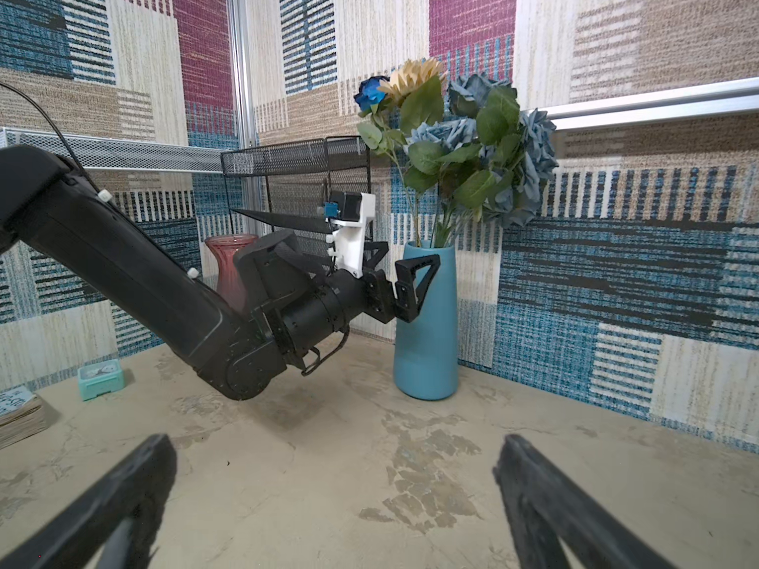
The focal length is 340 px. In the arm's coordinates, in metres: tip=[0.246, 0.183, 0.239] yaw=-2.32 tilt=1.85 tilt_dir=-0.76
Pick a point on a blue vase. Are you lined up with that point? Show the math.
Blue vase: at (425, 352)
Where the gripper would land if lowered vertically: below the picture
Offset right in the picture ≈ 0.131 m
Offset up in the picture ≈ 0.373 m
Picture right, in the arm's axes = (cos(yaw), sin(yaw)) = (cos(-2.32), sin(-2.32)) = (-0.681, -0.732)
Picture up, in the arm's axes = (-sin(yaw), cos(yaw)) = (0.732, -0.681)
Move = offset right × picture right + offset up × picture up = 0.131 × (-0.681, -0.732) + 0.373 × (0.732, -0.681) = (0.184, -0.350) m
Goal = tip + move = (0.246, 0.183) + (0.184, -0.350) = (0.430, -0.167) m
Distance to move = √(0.184² + (-0.350)²) = 0.395 m
Lined up (within 0.02 m)? 0.395 ≥ 0.02, so no
